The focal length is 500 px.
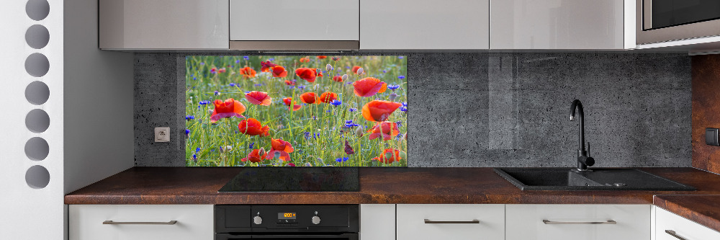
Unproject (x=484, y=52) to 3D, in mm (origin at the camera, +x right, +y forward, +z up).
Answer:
(568, 2275, 308)

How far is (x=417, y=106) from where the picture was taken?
7.97 ft

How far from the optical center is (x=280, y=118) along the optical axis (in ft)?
8.09

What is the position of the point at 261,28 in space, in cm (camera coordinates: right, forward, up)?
(-40, 204, 37)

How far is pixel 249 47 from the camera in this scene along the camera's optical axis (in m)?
2.05

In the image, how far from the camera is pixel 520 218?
1.78m

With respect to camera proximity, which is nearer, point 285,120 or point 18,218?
point 18,218

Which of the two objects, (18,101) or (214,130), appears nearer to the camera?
(18,101)

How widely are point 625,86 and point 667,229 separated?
931 millimetres

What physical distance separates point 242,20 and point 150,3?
0.38 meters

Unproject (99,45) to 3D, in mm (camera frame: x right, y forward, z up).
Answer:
(-1070, 2053, 304)

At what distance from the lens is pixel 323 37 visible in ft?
6.72

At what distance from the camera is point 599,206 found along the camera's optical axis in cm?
176

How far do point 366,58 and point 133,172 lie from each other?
1201 millimetres

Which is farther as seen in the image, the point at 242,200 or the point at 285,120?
the point at 285,120

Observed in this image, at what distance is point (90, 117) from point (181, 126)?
50 centimetres

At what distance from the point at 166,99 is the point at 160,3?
1.84 ft

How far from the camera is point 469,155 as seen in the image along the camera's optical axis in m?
2.43

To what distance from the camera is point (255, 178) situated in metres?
2.12

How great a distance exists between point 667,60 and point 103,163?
261 cm

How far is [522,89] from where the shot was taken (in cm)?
241
